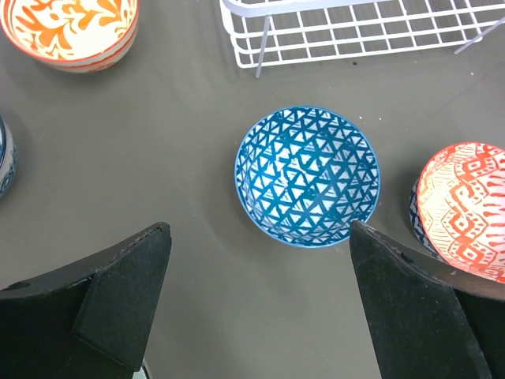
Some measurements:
Hey, quick one: is the orange flower-patterned bowl near x=76, y=35 or the blue bowl near x=308, y=175 farther from the gripper's fingertips?
orange flower-patterned bowl
relative to the blue bowl near x=308, y=175, is the blue-and-white bowl near x=8, y=146 left or right in the picture?
left
Which vertical direction in the image is the orange flower-patterned bowl near x=76, y=35 from the blue-and-white bowl near x=8, y=146? Answer up or down.
up
